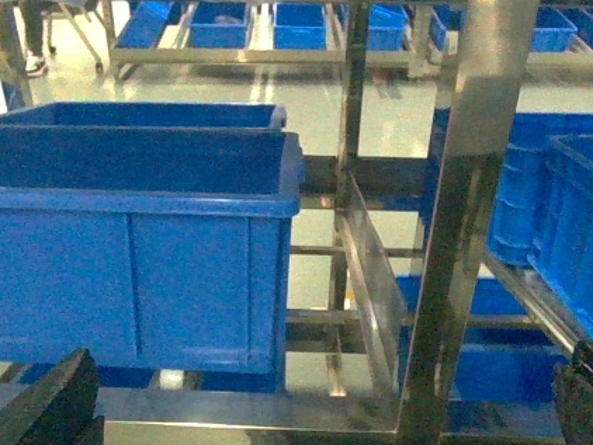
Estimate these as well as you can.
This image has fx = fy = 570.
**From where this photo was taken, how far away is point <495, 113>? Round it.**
~13 inches

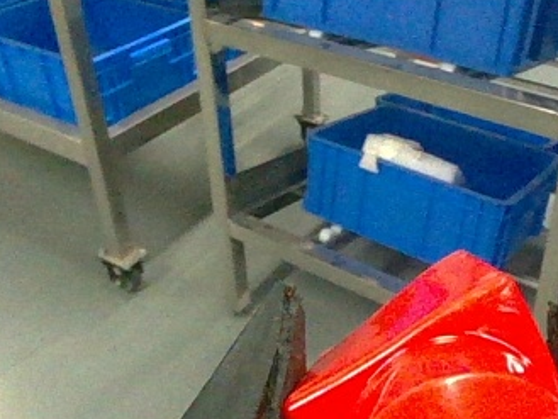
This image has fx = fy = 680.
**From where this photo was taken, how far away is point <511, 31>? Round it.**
~34 inches

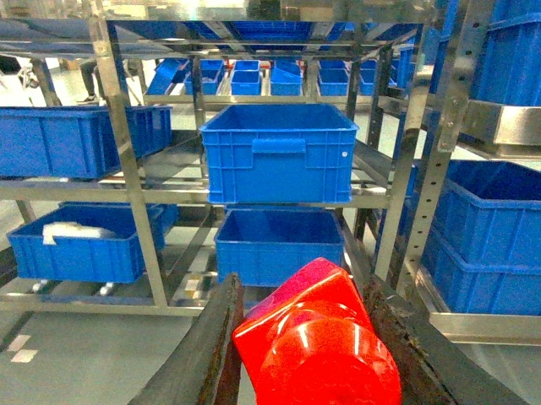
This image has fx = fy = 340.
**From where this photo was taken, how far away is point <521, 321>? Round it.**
~35 inches

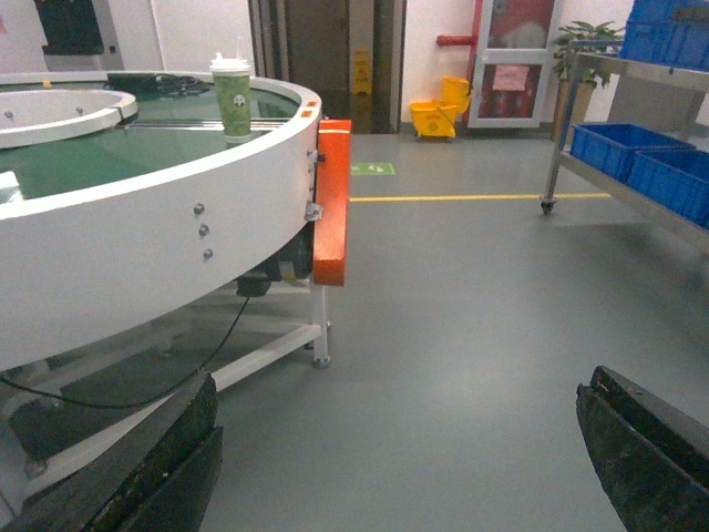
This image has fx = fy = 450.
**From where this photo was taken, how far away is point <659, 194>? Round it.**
~73 inches

